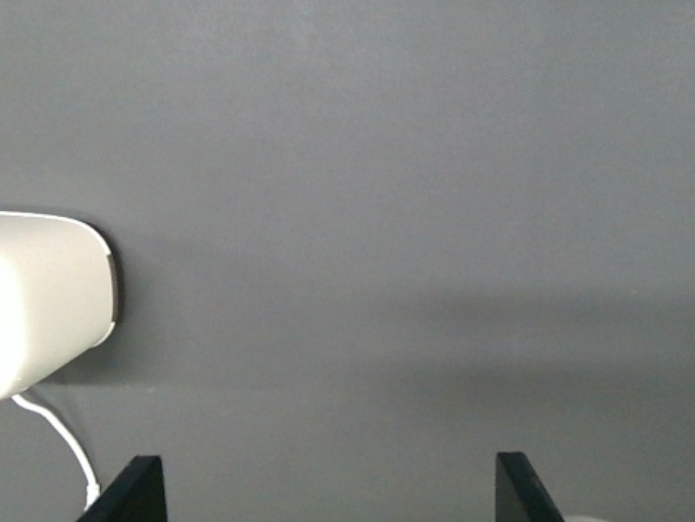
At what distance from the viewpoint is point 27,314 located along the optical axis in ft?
1.434

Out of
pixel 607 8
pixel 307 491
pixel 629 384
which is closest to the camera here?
pixel 607 8

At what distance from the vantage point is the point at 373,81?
516 millimetres

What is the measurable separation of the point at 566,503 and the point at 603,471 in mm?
52

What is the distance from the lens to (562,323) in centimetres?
54.5

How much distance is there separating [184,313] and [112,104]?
8.28 inches

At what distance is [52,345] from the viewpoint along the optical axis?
0.471 metres

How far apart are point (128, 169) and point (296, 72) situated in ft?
0.615

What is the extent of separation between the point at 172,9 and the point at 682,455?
65.9cm

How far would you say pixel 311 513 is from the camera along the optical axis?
0.616m

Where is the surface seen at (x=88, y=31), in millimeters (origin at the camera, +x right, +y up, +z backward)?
(-237, 210, -531)

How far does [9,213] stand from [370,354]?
381mm

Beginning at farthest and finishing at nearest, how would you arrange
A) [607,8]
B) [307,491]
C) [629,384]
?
[307,491]
[629,384]
[607,8]

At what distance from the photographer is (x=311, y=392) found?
0.586m

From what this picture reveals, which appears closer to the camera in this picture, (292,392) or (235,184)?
(235,184)

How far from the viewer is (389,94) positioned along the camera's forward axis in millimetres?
517

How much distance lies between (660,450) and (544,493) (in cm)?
54.1

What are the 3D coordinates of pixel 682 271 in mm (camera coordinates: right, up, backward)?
(318, -10, -524)

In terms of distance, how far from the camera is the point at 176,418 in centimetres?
60.7

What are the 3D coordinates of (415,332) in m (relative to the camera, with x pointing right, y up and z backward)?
(0.068, -0.071, -0.561)

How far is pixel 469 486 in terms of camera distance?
591 millimetres

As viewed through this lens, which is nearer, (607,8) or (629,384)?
(607,8)

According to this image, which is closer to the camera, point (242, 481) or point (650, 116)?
point (650, 116)
